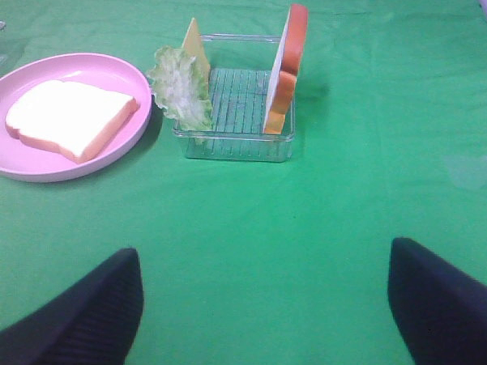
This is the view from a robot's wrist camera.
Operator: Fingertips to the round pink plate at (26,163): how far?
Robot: I'd put it at 16.6 inches.
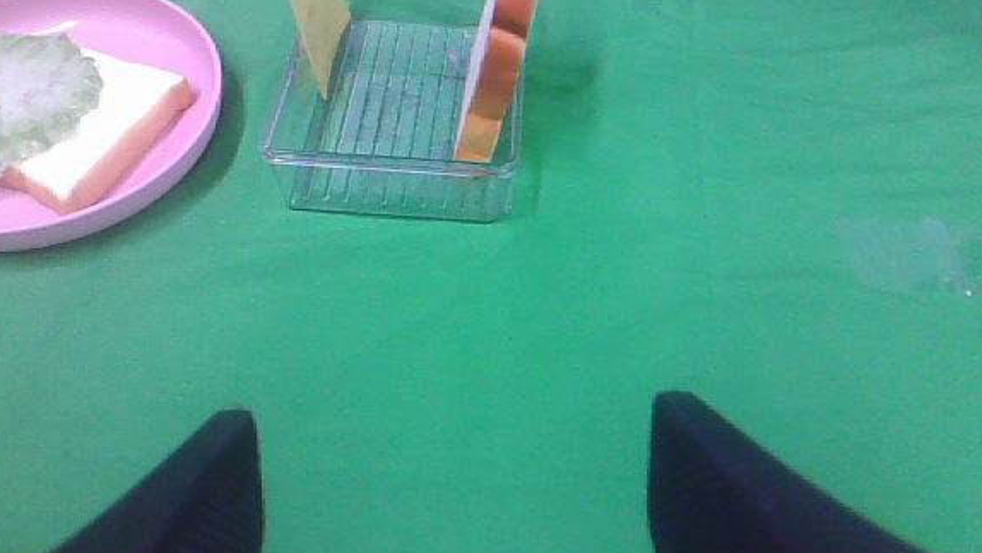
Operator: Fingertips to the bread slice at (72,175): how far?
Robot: I'd put it at 15.3 inches.
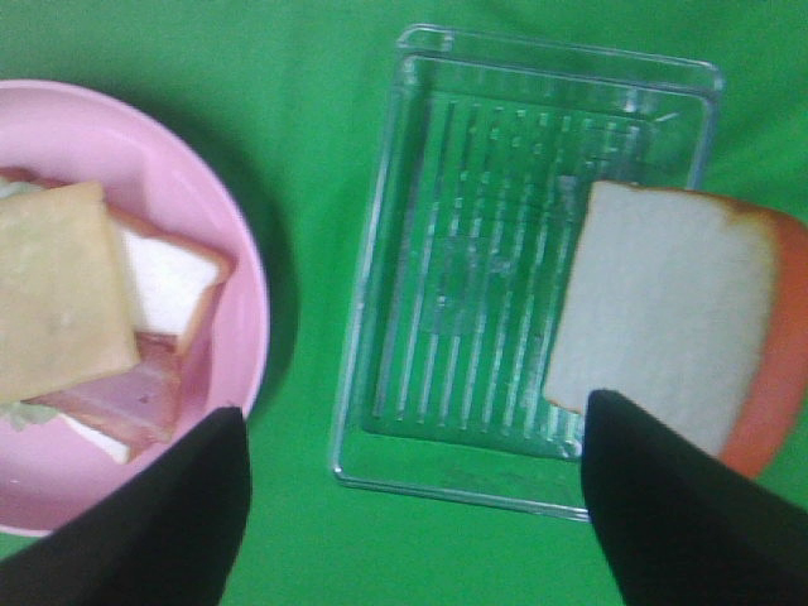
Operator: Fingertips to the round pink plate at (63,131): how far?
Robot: I'd put it at 10.4 inches.
